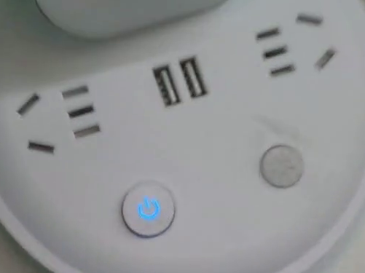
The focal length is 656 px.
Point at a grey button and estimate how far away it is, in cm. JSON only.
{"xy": [280, 165], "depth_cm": 20.6}
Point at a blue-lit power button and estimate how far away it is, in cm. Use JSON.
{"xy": [148, 209], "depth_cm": 19.9}
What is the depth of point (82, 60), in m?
0.208
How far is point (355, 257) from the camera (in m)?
0.234
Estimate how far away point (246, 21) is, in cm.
21.6
